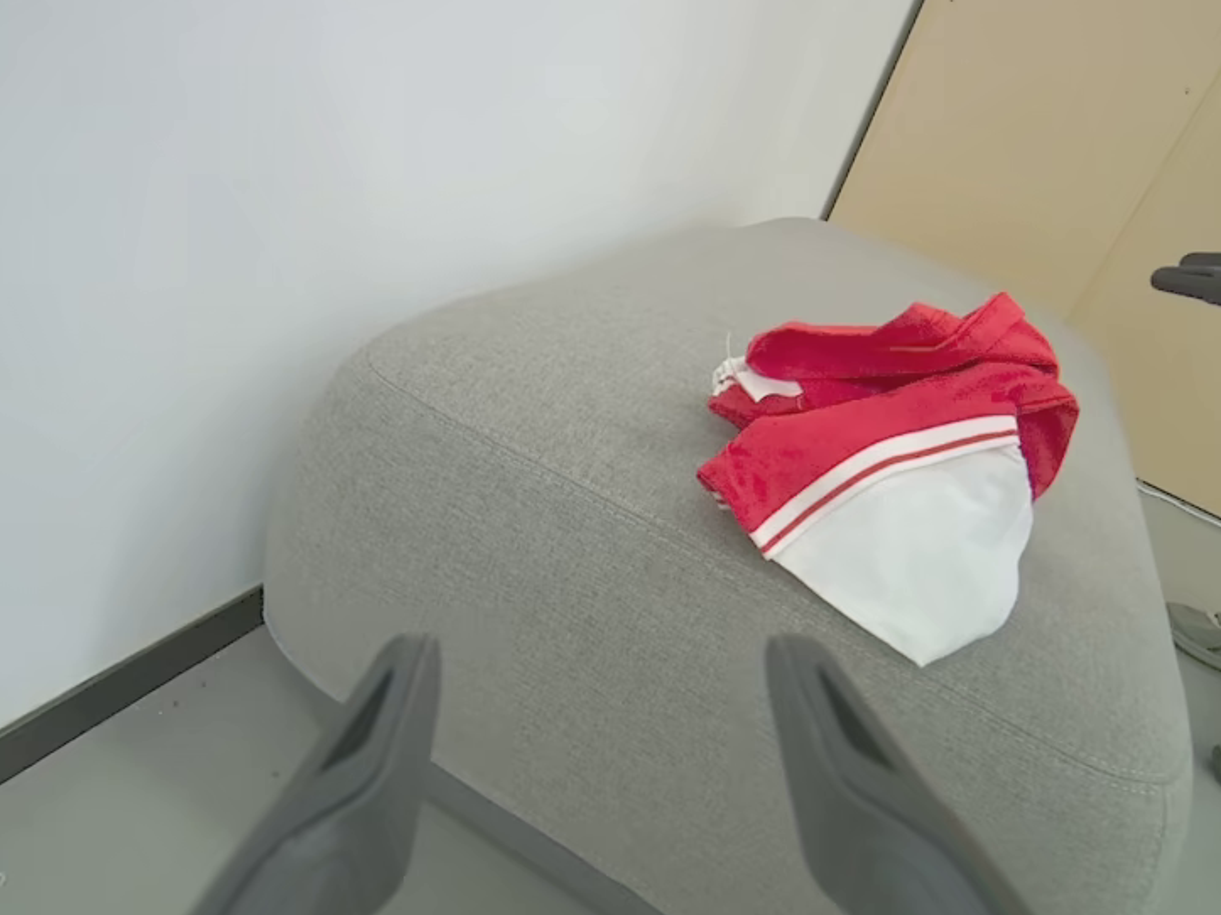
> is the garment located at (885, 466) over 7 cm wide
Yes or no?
Yes
